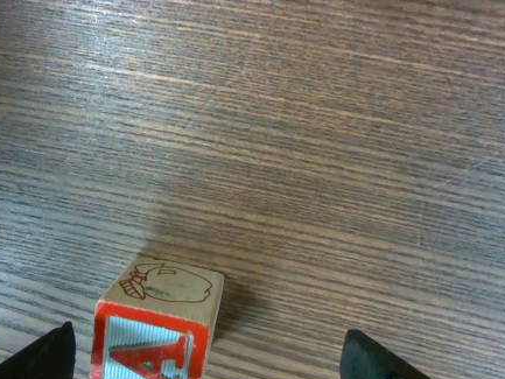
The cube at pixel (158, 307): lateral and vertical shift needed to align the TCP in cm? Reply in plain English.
You'd go 1.2 cm to the left and 0.8 cm up.

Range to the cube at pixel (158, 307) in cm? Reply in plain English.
The cube at pixel (158, 307) sits about 9.6 cm away.

